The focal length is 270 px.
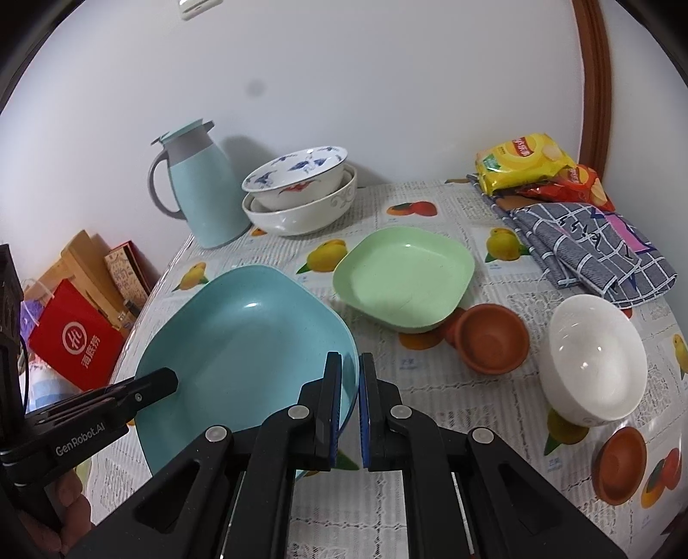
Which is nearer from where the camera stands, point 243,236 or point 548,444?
point 548,444

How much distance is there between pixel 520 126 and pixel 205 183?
0.627 metres

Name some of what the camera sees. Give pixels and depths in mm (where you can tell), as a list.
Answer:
- red bag (73, 340)
- blue plate (245, 344): 158 mm
- green plate (404, 275): 311 mm
- white bowl (594, 357)
- checked cloth (589, 245)

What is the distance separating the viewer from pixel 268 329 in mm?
159

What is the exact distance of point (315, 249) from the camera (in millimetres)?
368

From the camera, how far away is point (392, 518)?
143mm

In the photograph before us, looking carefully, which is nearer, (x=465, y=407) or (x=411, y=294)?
(x=465, y=407)

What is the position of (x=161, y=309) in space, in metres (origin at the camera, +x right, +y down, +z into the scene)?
(-0.311, 0.026, 0.358)

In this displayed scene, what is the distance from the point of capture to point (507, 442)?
6.45 inches

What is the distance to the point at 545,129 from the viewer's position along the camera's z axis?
0.379 meters

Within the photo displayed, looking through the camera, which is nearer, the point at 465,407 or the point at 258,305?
the point at 258,305

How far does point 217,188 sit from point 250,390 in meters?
0.386

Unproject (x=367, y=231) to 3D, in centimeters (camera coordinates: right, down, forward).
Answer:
(2.7, -9.1, 38.0)

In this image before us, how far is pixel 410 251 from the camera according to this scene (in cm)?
33.8

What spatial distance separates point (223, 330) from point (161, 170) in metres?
0.567

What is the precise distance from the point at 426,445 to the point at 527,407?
18.9cm

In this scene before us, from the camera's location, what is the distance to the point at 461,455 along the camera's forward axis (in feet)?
0.198

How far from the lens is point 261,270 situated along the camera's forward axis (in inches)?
6.42
